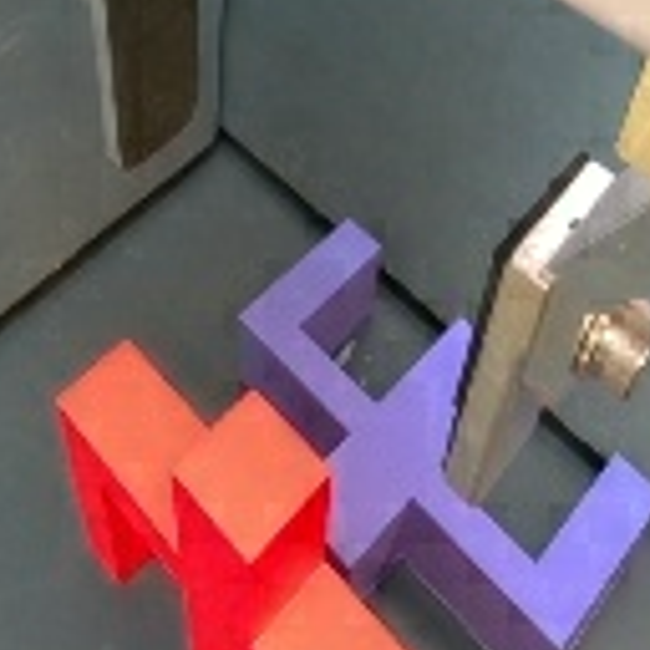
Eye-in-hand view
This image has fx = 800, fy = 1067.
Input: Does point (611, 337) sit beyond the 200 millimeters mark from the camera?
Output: No
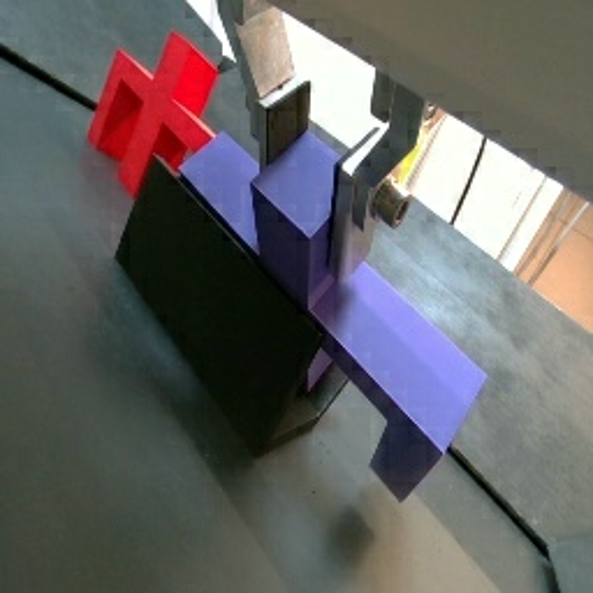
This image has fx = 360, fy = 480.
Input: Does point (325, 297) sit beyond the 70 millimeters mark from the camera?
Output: Yes
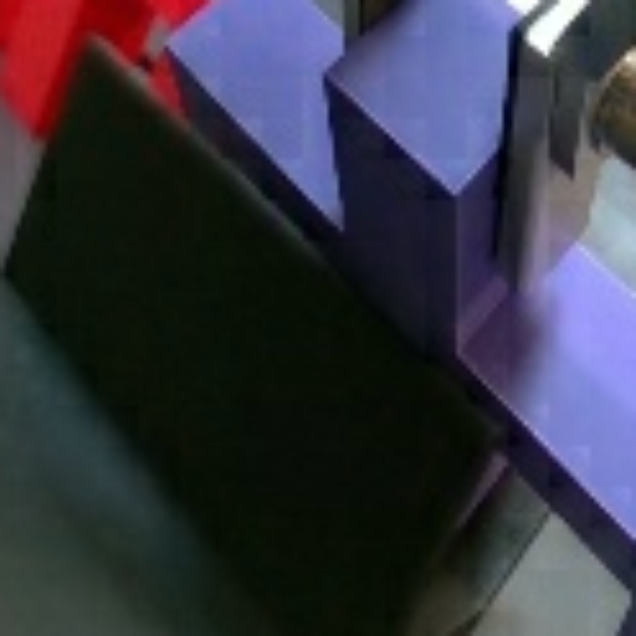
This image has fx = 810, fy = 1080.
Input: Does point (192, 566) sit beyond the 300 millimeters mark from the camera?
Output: No
